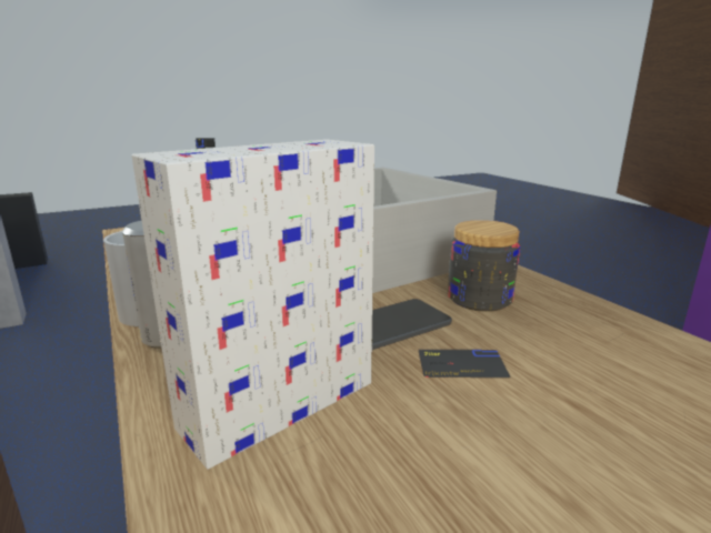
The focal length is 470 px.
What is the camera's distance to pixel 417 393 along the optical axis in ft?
1.448

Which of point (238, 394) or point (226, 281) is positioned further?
point (238, 394)

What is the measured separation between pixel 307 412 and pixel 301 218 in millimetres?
171

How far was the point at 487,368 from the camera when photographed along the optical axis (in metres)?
0.481

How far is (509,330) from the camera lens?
22.05 inches

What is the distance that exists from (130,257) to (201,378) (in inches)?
8.54

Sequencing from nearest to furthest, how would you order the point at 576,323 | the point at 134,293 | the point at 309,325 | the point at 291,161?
the point at 291,161, the point at 309,325, the point at 134,293, the point at 576,323

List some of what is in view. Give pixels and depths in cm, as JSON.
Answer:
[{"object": "box", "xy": [259, 283], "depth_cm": 33.9}, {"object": "card", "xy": [462, 363], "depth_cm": 48.9}, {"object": "jar", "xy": [483, 264], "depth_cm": 58.1}]

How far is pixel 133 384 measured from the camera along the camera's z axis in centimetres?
45.4

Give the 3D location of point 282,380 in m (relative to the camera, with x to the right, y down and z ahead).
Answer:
(-0.058, 0.091, 0.378)

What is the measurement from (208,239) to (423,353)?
0.287 meters

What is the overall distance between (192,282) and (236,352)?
0.066 meters

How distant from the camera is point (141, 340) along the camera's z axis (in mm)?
523

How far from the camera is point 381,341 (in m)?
0.519

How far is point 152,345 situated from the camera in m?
0.514

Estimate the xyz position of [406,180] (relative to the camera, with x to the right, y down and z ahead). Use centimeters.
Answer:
(9.7, -16.5, 90.6)

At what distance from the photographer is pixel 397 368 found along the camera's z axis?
1.583 ft

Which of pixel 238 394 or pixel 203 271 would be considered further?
pixel 238 394
